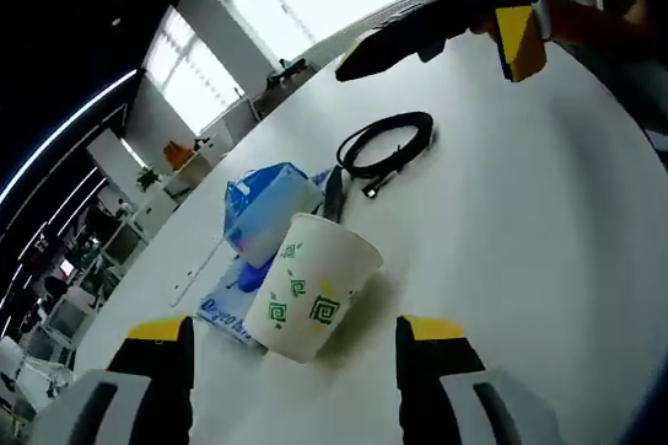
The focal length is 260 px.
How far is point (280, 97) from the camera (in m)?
2.389
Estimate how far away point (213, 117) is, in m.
3.967
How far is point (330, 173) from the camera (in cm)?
28.7
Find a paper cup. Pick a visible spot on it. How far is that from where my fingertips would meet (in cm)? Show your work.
Where the fingertips would meet: pixel (294, 301), depth ≈ 12.4 cm
Paper cup: pixel (323, 264), depth ≈ 14.7 cm
Forward = object depth - fingertip depth = 14.7 - 12.4 = 2.3 cm
Right of the fingertips ≈ 1.6 cm
Down from the fingertips ≈ -1.4 cm
Distance = sqrt(forward^2 + right^2 + down^2) = sqrt(2.3^2 + 1.6^2 + (-1.4)^2) = 3.1 cm
